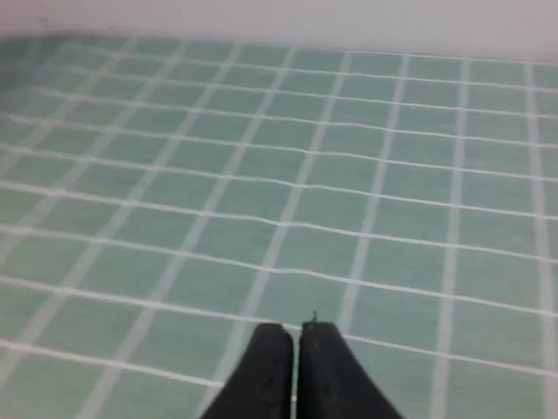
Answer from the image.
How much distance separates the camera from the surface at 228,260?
Estimated at 34.3 cm.
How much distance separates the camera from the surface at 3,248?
Estimated at 33.2 cm.
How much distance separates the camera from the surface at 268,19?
Estimated at 55.3 cm.
